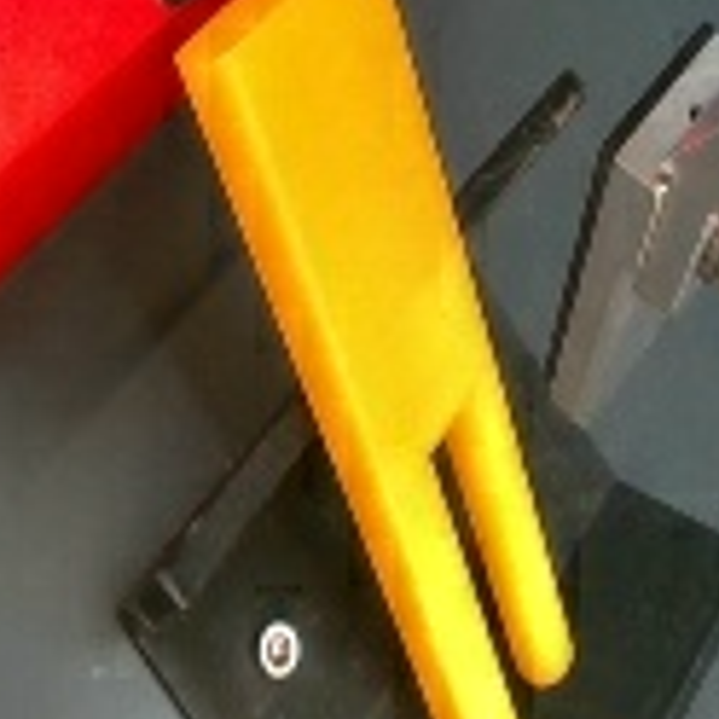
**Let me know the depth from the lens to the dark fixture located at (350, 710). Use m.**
0.222 metres

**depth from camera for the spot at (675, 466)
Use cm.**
27.8 centimetres

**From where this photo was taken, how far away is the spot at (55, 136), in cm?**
18.4 centimetres

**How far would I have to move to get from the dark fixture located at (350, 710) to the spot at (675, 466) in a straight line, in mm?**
119 millimetres

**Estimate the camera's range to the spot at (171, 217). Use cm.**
23.7 centimetres

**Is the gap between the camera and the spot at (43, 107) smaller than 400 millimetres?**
yes

